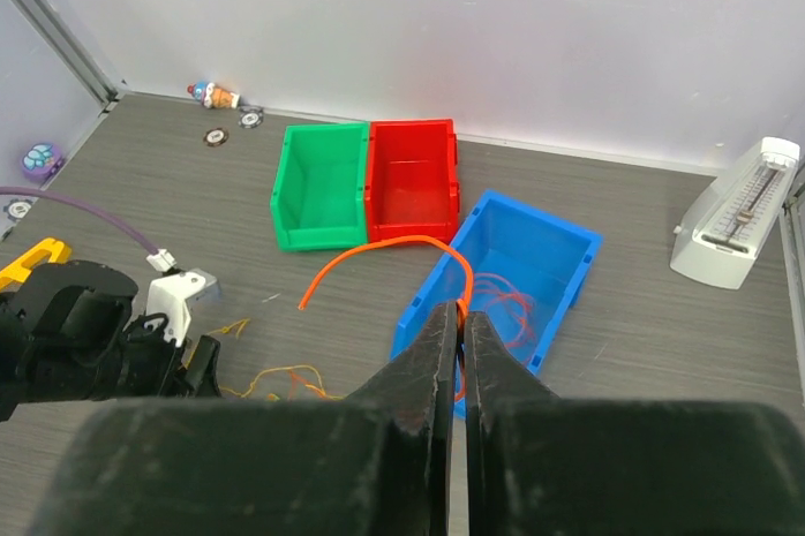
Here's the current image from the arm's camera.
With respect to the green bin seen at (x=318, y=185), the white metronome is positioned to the right in the frame.
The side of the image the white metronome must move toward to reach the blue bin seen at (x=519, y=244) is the left.
